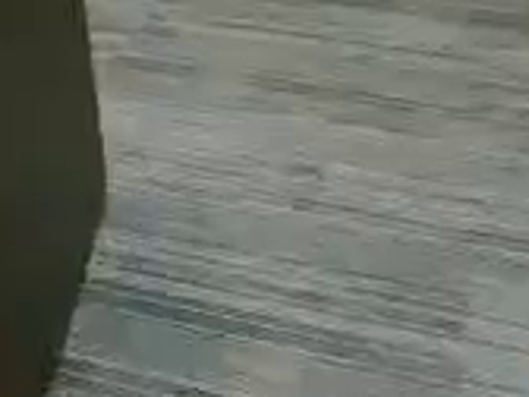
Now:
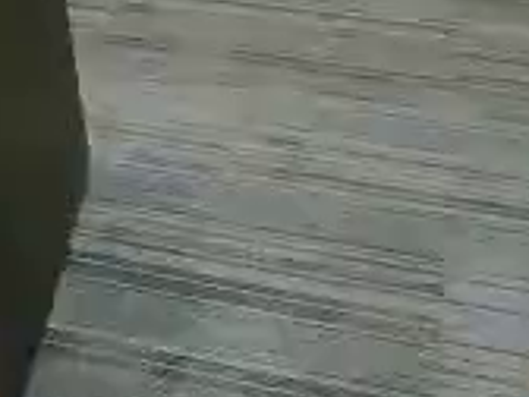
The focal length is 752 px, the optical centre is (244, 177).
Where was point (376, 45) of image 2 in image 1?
[396, 73]
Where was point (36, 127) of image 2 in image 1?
[56, 158]
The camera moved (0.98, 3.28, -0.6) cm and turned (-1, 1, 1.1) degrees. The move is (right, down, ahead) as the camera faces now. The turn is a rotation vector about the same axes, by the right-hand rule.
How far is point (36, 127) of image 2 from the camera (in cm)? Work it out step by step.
Same point in image 1: (56, 158)
Lens distortion: small
Corrected for the turn = (56, 158) rotated by (1, -1, -1.1) degrees = (41, 149)
Disparity in y = 149 − 127 = 22 px
Pixels from centre = 149 − 177 = -28 px
Depth = (focal length × move down − pixels from centre × move ahead) / disparity = (752 × 3.28 − (-28) × (-0.6)) / 22 = (2466.56 − 16.8) / 22 = 2449.76 / 22 = 111.4 cm
